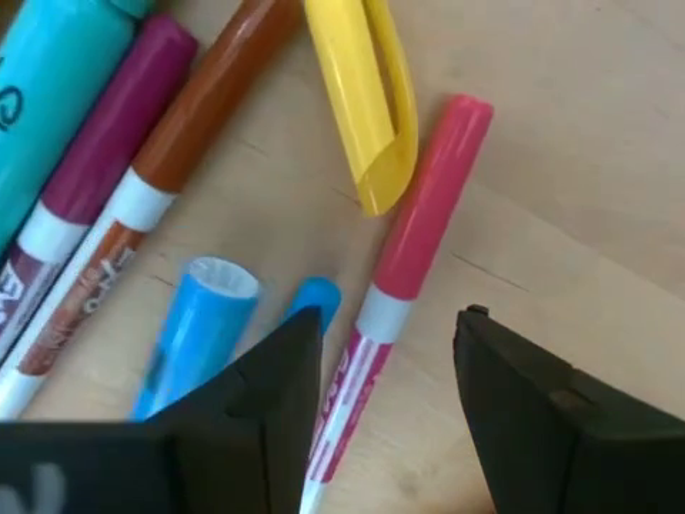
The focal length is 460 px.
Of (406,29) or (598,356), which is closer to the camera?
(406,29)

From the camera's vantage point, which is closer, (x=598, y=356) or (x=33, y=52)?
(x=33, y=52)

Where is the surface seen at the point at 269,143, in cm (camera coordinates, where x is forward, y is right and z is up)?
(11.0, -1.7, 2.7)

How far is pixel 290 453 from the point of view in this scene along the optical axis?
73mm

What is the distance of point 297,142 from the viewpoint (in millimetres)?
110

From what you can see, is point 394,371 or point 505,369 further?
point 394,371

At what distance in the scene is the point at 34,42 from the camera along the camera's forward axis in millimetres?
86

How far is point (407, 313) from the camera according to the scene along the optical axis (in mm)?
120

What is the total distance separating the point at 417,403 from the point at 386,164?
7.4 centimetres

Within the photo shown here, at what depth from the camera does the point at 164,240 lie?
0.117 metres

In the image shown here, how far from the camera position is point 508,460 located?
7.9cm

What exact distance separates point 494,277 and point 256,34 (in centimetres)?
8.3

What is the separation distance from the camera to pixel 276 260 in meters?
0.120

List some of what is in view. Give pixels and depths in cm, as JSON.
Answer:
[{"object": "pink-capped white marker", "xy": [428, 186], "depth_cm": 10.8}]

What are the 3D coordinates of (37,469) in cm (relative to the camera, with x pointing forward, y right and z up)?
(3.5, -2.3, -1.6)

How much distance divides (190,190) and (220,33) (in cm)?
3.6

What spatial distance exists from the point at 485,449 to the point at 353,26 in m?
0.087

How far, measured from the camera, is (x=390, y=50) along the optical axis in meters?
0.098
